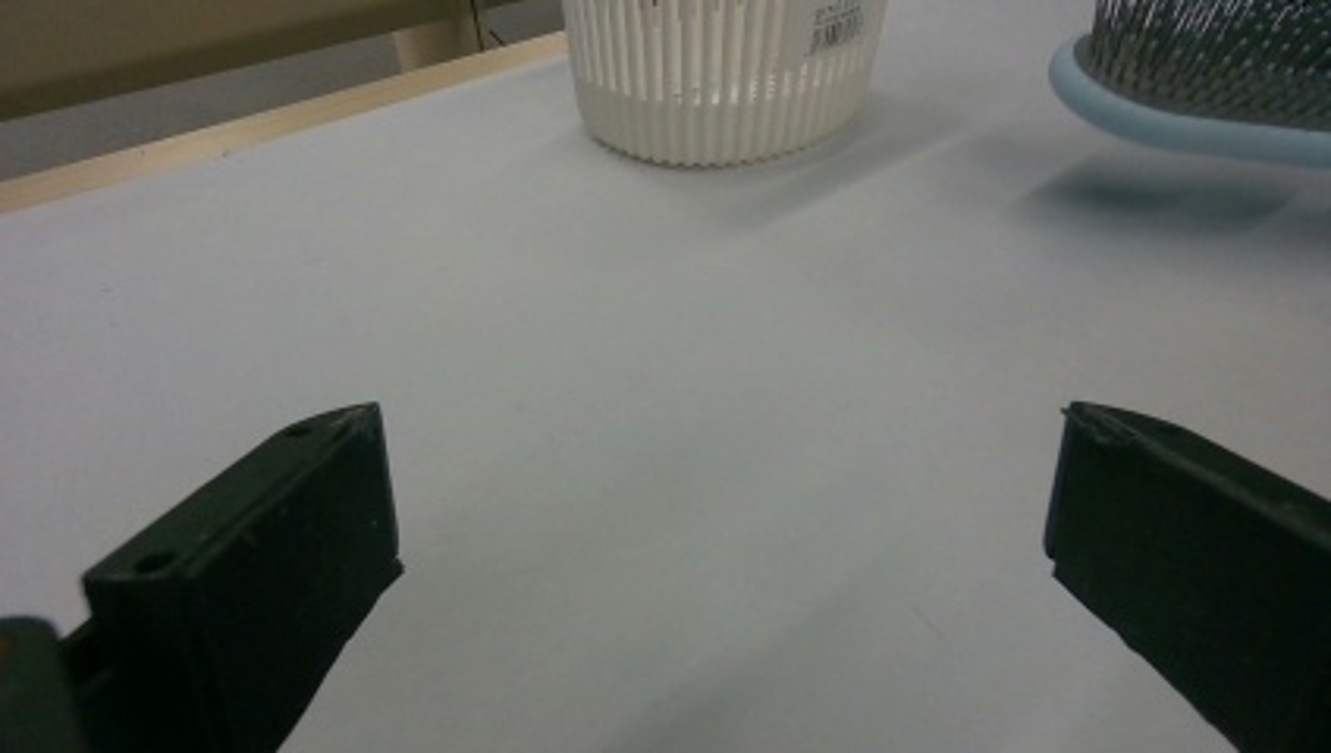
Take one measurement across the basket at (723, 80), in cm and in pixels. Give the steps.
Real size ~ 13.3 cm
Edge pixels: (576, 83), (867, 83)
Size in pixels = 867 - 576 = 291 px
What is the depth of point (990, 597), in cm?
16.3
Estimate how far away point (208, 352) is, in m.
0.229
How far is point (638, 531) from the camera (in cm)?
17.7
